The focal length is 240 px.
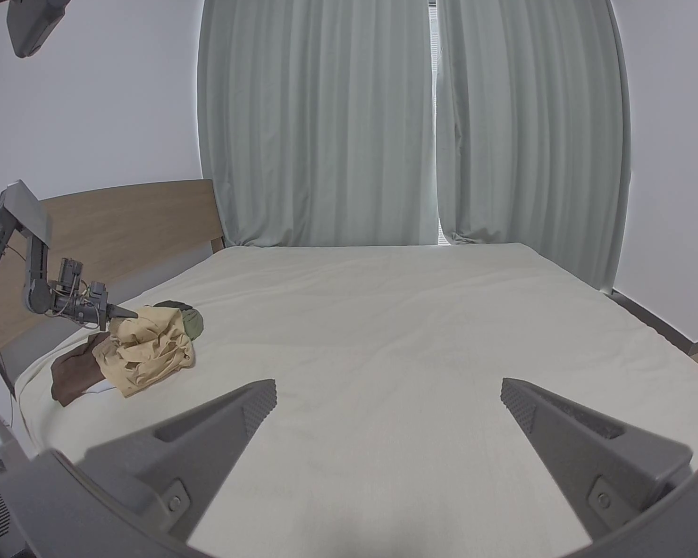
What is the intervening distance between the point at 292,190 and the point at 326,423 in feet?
4.365

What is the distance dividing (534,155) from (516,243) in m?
0.549

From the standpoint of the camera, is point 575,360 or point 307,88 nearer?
point 575,360

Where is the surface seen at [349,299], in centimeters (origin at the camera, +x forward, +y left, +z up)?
(81.4, -0.1, -6.7)

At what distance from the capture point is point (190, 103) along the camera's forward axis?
125.8 cm

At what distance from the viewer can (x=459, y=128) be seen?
1.101m

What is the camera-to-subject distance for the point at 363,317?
0.698 m

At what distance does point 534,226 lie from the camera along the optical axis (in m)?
1.219

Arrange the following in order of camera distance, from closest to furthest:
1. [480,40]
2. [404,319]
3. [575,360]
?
[575,360], [404,319], [480,40]

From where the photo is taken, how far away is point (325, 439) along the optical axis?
0.360m

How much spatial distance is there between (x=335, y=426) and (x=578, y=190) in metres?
1.719

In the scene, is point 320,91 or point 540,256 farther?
point 320,91

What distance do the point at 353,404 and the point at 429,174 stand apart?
1240 millimetres

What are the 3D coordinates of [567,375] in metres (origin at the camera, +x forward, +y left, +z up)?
(0.359, -0.430, -0.209)

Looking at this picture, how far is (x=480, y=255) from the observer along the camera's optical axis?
1.127 meters

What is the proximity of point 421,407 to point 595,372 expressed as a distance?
1.266 feet

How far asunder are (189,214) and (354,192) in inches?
39.27

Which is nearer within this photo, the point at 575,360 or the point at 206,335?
the point at 575,360

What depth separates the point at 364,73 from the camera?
42.95 inches

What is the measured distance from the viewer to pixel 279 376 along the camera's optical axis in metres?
0.508

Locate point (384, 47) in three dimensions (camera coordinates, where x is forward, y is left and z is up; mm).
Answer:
(1003, -147, 1276)

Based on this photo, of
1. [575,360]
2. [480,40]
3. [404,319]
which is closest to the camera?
[575,360]

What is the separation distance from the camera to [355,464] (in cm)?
31.2
